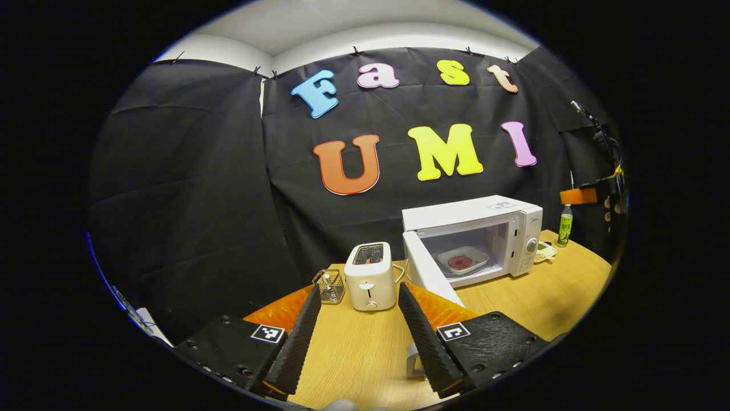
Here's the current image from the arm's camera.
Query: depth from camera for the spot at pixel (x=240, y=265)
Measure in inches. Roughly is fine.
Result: Approximately 23 inches.
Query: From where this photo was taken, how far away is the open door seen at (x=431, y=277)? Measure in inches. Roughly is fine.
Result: 8 inches.
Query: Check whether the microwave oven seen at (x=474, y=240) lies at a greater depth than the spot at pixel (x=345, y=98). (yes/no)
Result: no
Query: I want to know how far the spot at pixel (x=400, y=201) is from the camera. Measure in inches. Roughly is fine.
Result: Roughly 31 inches.
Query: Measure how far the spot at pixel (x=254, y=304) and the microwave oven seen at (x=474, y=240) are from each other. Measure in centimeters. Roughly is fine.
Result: It comes to 95 centimeters.
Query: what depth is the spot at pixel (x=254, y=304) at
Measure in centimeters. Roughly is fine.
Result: About 59 centimeters.
